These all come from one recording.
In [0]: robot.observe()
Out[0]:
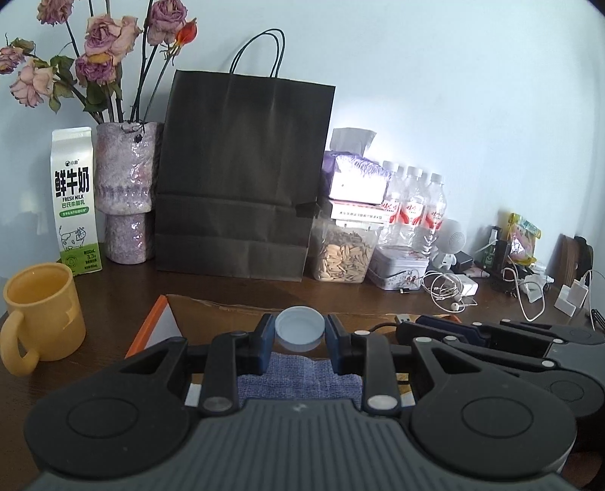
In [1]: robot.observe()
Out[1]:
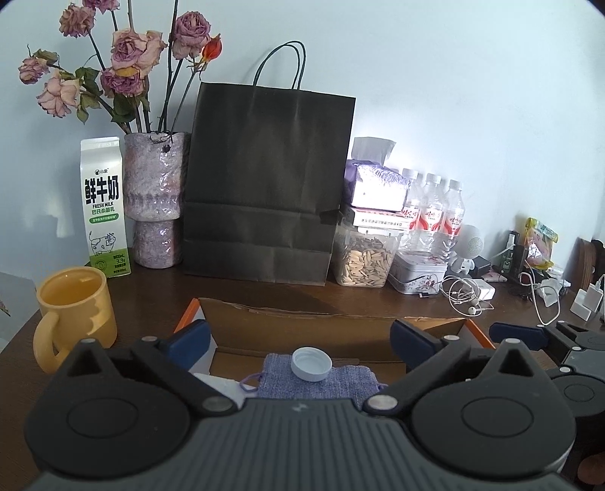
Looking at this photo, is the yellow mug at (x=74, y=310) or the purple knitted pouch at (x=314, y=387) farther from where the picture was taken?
the yellow mug

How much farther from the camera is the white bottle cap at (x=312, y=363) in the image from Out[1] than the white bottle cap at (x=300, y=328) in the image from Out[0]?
2.3 in

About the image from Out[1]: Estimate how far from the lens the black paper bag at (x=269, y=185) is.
around 17.4 in

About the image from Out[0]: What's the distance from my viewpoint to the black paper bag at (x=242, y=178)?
around 16.4 in

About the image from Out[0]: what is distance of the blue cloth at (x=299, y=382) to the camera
around 6.7 in

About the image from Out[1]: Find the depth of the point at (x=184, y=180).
around 17.2 in

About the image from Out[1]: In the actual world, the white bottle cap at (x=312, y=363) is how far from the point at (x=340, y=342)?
around 4.6 in

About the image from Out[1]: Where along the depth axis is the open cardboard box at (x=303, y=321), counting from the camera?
around 11.5 in

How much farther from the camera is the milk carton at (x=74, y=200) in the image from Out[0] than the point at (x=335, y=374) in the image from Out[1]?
4.8 in

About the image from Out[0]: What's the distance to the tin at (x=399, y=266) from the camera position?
around 19.3 in

